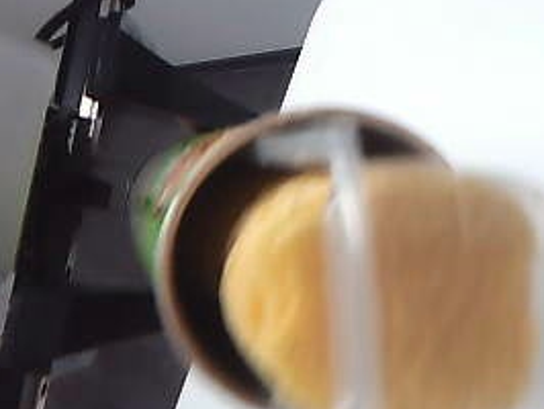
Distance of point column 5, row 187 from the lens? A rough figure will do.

Close to 26 cm.

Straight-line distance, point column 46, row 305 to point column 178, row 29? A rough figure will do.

Around 194 cm.

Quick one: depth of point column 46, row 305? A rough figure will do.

About 32 cm.

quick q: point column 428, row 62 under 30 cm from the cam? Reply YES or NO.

NO.

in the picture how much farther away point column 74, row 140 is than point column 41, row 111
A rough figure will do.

Something like 6 cm.

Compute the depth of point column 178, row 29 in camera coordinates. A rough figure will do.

I'd say 221 cm.

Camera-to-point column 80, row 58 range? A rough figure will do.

Approximately 33 cm.

